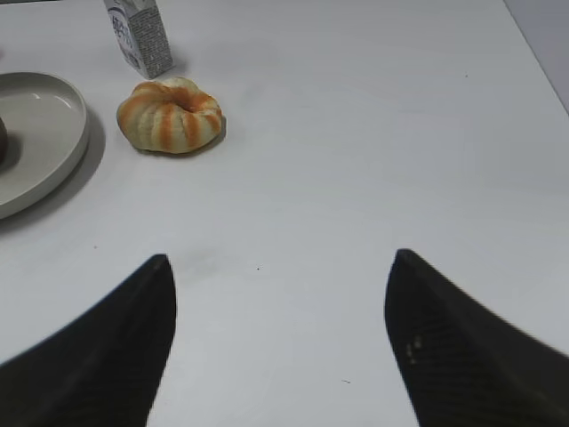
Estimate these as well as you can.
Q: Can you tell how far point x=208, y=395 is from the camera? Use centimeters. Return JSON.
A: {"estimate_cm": 32.3}
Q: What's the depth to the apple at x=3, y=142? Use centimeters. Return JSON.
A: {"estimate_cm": 46.0}
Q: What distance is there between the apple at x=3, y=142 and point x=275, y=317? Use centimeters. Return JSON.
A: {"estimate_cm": 34.2}
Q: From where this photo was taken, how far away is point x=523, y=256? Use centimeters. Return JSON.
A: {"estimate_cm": 36.5}
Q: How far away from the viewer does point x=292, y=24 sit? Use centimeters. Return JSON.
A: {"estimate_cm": 60.3}
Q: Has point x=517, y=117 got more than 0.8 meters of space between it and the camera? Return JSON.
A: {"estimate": false}
